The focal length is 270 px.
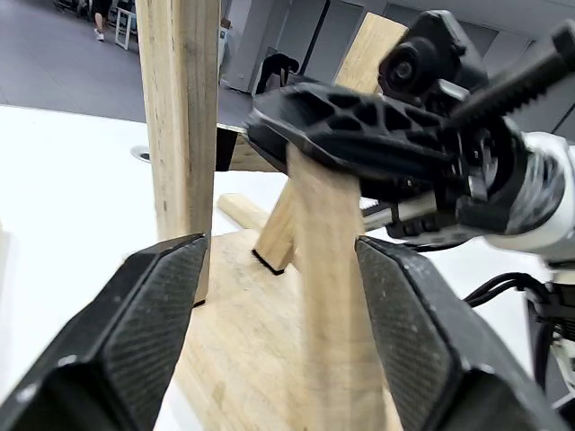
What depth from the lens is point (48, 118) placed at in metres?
0.37

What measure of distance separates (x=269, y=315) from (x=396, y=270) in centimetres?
16.5

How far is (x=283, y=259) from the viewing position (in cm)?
25.0

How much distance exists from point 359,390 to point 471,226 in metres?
0.08

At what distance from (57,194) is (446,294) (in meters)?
0.33

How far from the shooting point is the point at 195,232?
0.15 metres

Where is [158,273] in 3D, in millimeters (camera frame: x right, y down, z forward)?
(-32, 10, 66)

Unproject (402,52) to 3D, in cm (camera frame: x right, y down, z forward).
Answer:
(6.3, -9.8, 15.0)

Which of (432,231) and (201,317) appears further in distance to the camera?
(201,317)

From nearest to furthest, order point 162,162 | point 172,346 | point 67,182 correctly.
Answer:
1. point 172,346
2. point 162,162
3. point 67,182

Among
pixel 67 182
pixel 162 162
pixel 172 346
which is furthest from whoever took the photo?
pixel 67 182

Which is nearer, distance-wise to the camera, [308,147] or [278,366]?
[308,147]

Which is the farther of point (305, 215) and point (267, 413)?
point (267, 413)

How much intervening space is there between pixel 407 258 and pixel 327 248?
0.03 meters

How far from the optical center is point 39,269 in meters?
0.19

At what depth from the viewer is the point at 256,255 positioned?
0.27 metres

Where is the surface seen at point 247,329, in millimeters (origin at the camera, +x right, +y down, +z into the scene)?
(-30, 71, 196)

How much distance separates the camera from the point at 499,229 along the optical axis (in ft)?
0.40

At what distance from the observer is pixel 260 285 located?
0.781ft

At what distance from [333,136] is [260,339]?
0.15 metres

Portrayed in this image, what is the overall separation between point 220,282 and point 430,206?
0.16 m

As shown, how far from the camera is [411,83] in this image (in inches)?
5.95

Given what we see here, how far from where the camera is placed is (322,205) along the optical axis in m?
0.10
